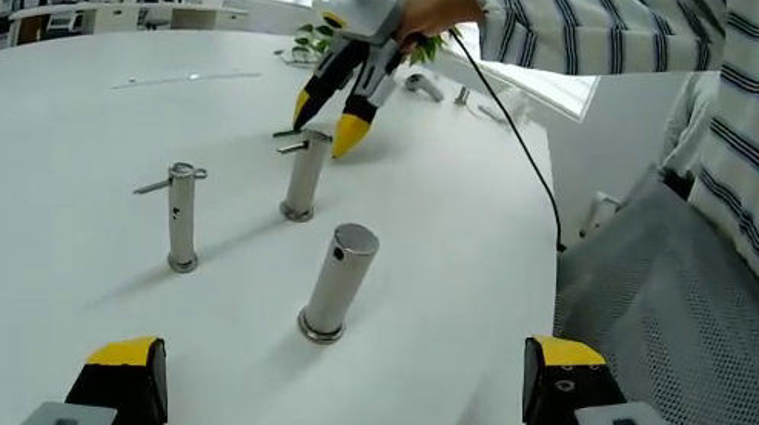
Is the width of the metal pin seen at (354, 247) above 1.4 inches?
no
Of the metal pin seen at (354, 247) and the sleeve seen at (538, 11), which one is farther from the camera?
The sleeve.
